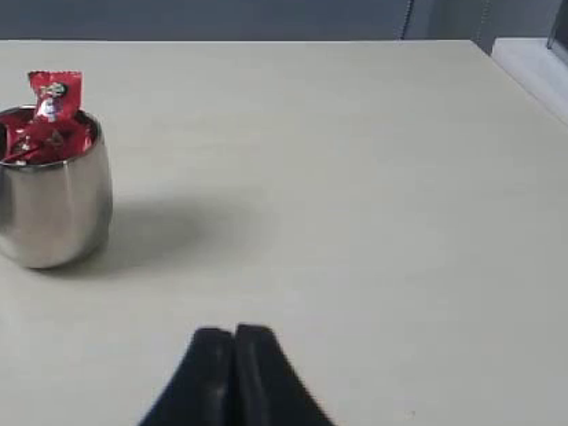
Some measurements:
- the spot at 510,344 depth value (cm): 38
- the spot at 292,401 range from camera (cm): 9
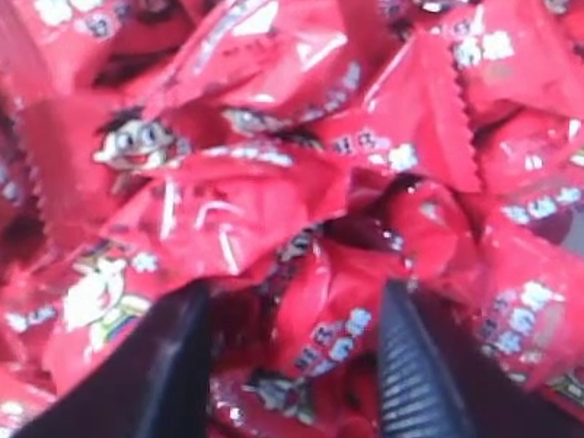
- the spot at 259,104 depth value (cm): 10
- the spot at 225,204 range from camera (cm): 10
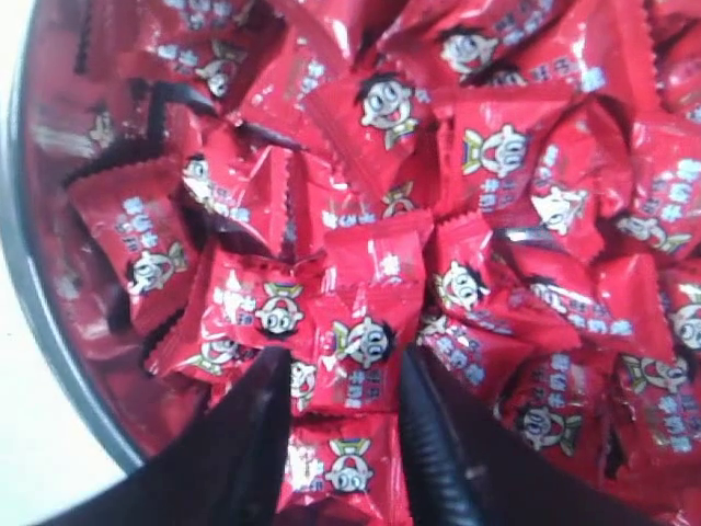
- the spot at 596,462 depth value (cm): 14
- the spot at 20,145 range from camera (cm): 12
